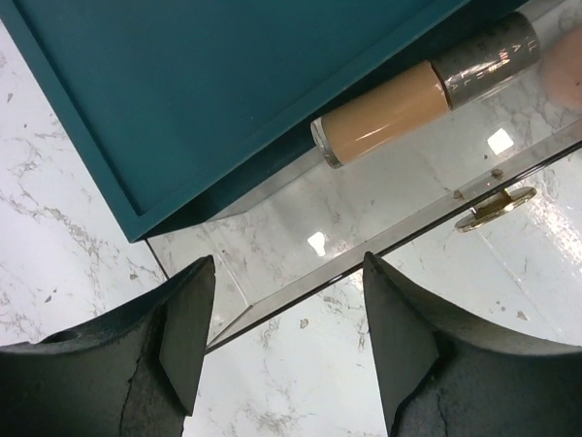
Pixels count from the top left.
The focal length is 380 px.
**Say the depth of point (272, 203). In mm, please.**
349 millimeters, roughly.

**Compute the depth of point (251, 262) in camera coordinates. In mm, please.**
The depth is 362 millimeters.

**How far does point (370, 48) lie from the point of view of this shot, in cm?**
Point (370, 48) sits about 15.8 centimeters away.

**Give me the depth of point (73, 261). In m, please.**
Point (73, 261) sits about 0.427 meters away.

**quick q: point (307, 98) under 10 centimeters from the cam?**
Nope

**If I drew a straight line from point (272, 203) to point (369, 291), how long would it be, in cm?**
My estimate is 22.0 centimeters.

